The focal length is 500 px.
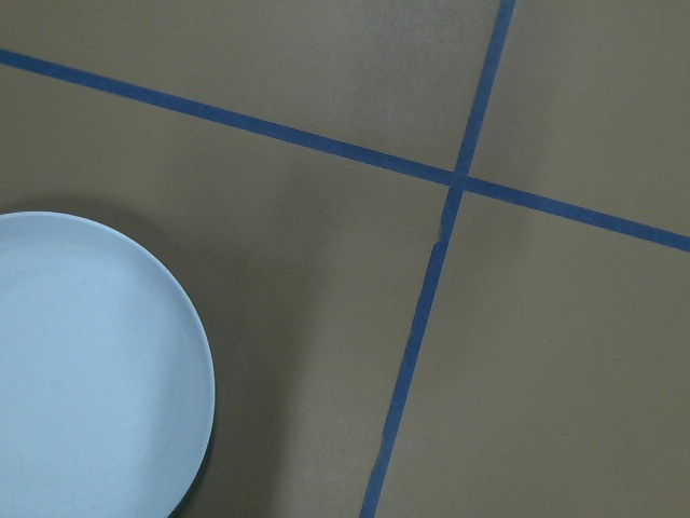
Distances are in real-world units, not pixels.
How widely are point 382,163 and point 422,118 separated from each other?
0.137 ft

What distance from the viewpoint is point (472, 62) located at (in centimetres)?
34.5

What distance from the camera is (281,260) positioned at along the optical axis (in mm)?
343

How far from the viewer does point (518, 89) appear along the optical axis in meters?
0.346

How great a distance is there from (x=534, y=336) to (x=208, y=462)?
9.48 inches

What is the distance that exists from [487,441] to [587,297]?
121mm

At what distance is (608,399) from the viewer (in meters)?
0.346

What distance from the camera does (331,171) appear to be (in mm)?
344

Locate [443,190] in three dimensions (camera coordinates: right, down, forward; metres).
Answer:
(0.067, -0.046, 0.345)

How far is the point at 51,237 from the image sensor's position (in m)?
0.330

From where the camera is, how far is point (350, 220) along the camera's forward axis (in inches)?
13.53

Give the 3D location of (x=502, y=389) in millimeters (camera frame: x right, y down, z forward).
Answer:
(108, 91, 344)

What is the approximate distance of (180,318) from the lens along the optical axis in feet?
1.088

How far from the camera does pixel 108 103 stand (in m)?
0.342

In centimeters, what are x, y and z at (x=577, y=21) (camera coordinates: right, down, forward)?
(16.1, -16.5, 34.6)

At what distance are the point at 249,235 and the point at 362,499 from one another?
0.646 ft

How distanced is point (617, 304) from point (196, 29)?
13.68 inches

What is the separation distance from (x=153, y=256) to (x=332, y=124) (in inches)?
5.85
